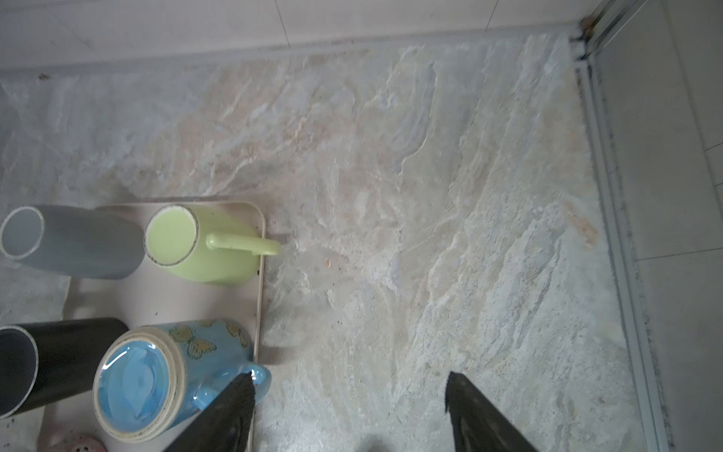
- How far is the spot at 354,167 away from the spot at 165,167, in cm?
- A straight line from the spot at 354,167 to the spot at 165,167 would be 28.3 cm long.
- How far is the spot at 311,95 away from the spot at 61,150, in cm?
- A straight line from the spot at 311,95 to the spot at 61,150 would be 40.4 cm long.
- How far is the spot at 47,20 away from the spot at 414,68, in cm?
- A straight line from the spot at 47,20 to the spot at 414,68 would be 55.4 cm long.
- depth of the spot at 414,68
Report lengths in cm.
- From where the picture was taken, the spot at 414,68 is about 37.0 cm away.
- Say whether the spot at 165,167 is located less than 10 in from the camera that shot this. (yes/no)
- No
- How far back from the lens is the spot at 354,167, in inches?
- The spot at 354,167 lies at roughly 13.8 in from the camera.
